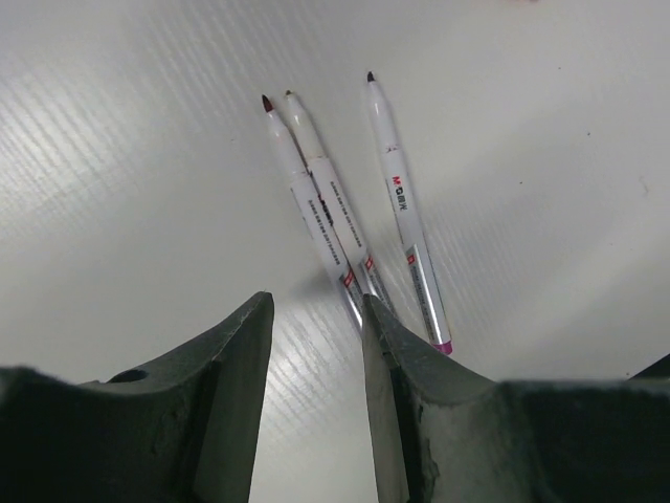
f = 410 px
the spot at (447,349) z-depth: 20 cm
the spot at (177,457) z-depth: 6 cm
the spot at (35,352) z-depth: 17 cm
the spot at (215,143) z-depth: 17 cm
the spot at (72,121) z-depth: 16 cm
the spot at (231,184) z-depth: 17 cm
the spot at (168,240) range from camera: 17 cm
